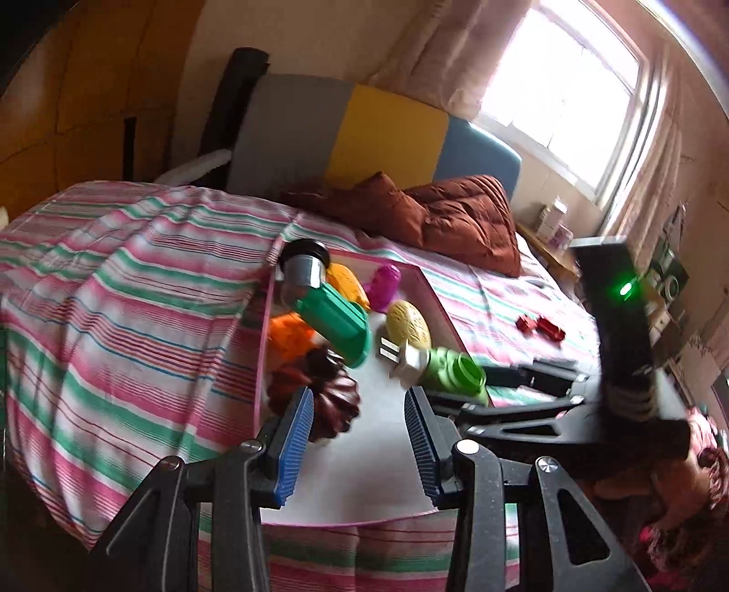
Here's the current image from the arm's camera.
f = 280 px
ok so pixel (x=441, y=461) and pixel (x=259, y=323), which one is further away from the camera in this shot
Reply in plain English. It's pixel (x=259, y=323).
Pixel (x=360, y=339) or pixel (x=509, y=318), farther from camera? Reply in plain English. Pixel (x=509, y=318) is the farther one.
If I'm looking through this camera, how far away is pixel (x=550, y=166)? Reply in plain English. It's roughly 44.9 in from the lens.
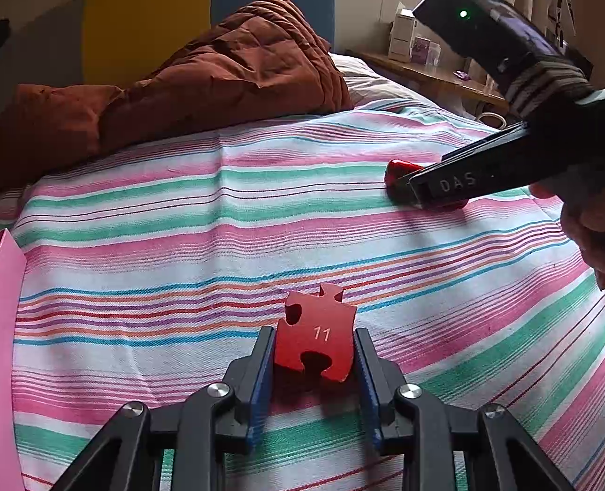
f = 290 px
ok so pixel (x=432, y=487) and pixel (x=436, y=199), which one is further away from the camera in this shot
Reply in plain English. It's pixel (x=436, y=199).
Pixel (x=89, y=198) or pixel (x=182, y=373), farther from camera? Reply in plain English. Pixel (x=89, y=198) is the farther one.
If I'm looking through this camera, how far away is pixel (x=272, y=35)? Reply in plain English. It's roughly 13.3 in from the lens.
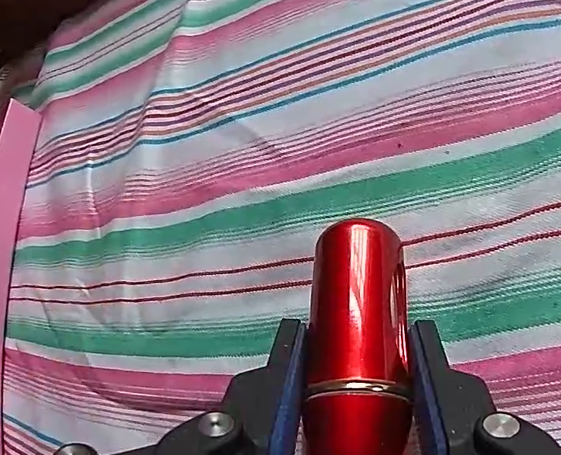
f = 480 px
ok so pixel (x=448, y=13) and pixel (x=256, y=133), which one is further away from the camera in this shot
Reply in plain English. It's pixel (x=256, y=133).
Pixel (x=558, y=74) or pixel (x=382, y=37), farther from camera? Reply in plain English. Pixel (x=382, y=37) is the farther one.
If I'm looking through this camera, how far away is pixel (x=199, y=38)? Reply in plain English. It's roughly 10.0 in from the lens.
